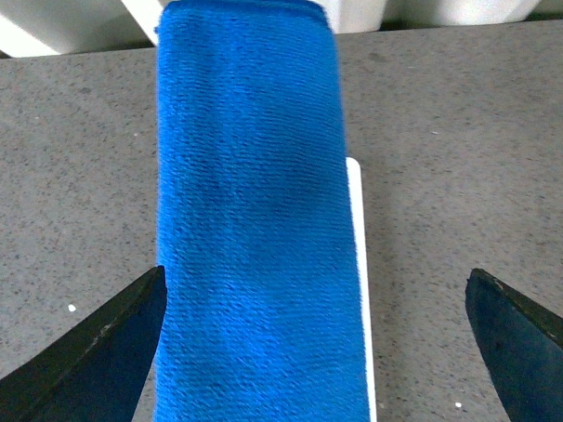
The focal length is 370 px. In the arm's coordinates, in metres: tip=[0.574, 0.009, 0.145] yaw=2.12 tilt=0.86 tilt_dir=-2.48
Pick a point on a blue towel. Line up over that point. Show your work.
Blue towel: at (261, 343)
Where the gripper would land: (314, 301)
Offset right in the image ≈ -0.023 m
Offset up in the image ≈ -0.018 m
Image right, in the arm's axes = (cos(yaw), sin(yaw)) = (cos(2.12), sin(2.12)) = (-0.522, 0.853)
Image up, in the arm's axes = (-sin(yaw), cos(yaw)) = (-0.853, -0.522)
Move = offset right × image right + offset up × image up = -0.023 × (-0.522, 0.853) + (-0.018) × (-0.853, -0.522) = (0.027, -0.010) m
New position = tip + move = (0.574, 0.009) + (0.027, -0.010) = (0.601, -0.001) m
Distance to move = √(0.027² + (-0.010)²) = 0.029 m
Lined up before moving (within 0.02 m)? 0.029 ≥ 0.02, so no
